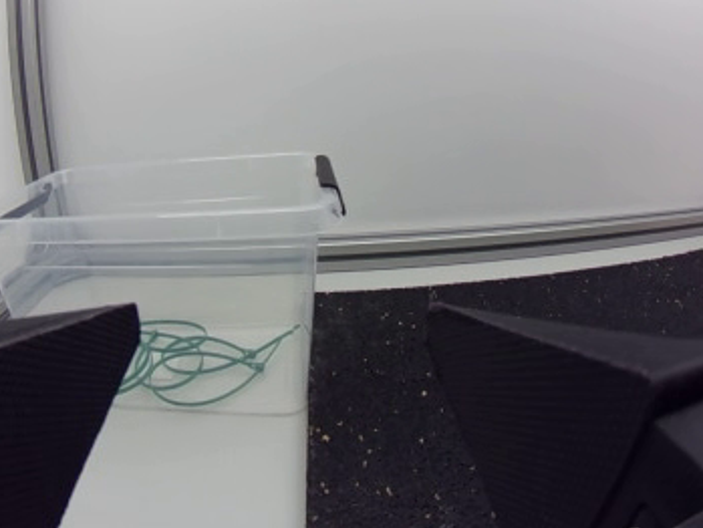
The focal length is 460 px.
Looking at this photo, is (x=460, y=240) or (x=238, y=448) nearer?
(x=238, y=448)

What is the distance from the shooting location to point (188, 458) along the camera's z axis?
295mm

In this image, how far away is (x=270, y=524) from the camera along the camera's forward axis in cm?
24.8

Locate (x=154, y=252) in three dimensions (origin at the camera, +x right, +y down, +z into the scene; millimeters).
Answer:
(-122, -5, 266)

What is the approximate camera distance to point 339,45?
1.714 ft

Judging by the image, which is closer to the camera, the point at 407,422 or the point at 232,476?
the point at 232,476

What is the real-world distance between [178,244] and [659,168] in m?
0.756

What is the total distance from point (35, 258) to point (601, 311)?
0.529 metres

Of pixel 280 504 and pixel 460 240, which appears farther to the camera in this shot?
pixel 460 240

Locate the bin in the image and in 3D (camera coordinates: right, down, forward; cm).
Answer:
[168,250], at (-11.2, -0.6, 26.5)

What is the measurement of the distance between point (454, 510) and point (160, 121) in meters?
0.543

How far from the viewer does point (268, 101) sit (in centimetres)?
54.3

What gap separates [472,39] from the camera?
0.534 metres

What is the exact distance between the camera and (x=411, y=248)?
598 mm

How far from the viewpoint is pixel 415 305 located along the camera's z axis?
48.4 centimetres

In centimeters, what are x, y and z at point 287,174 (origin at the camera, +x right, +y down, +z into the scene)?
(-6.0, -8.4, 42.0)

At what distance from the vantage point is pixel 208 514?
0.821 feet

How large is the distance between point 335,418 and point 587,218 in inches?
20.56
